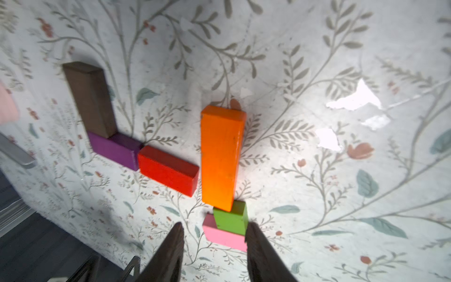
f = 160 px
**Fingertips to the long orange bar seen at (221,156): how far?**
Around 4.4 centimeters.

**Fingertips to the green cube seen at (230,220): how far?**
Around 6.6 centimeters.

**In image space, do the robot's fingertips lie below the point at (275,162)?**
Yes.

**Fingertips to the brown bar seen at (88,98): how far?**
Around 14.9 centimeters.

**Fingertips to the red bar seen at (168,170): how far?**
Around 7.7 centimeters.

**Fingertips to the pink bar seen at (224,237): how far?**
Around 9.8 centimeters.

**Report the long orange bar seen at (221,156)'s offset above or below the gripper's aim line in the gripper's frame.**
Up: 2.3 centimeters.

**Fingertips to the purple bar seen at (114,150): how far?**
Around 13.7 centimeters.

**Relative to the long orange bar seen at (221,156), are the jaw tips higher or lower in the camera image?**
Lower.

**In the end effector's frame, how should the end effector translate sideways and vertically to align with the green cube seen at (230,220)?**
Right: 1.1 centimeters, down: 4.9 centimeters.

